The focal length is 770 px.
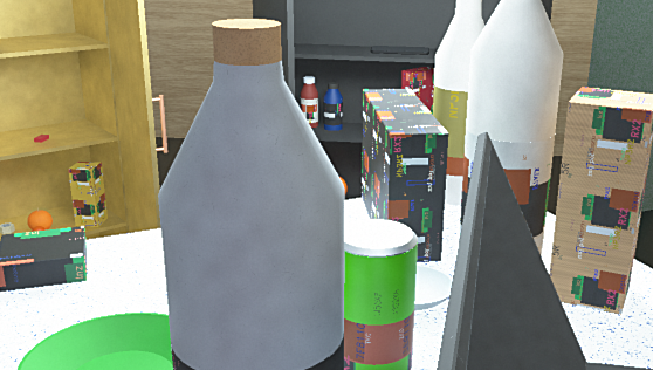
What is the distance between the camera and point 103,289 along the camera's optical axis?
2.558 ft

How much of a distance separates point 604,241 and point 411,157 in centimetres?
20.9

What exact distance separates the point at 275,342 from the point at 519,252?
0.218m

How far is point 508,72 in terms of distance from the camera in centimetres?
70.1

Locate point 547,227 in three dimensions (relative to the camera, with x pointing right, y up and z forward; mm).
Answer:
(268, -52, 922)

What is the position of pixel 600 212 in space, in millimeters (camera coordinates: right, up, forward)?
(254, -25, 698)

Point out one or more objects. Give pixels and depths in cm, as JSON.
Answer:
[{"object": "bottle", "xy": [516, 95], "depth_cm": 70.6}, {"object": "box", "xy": [405, 166], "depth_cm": 79.3}]

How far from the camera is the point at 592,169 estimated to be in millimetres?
690

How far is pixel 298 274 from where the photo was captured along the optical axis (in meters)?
0.348

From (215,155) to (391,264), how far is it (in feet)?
0.870

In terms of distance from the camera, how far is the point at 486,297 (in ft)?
1.210

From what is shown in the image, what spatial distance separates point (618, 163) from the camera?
2.223 feet

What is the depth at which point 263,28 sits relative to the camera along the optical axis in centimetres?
33.6

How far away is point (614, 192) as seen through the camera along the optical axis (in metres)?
0.687
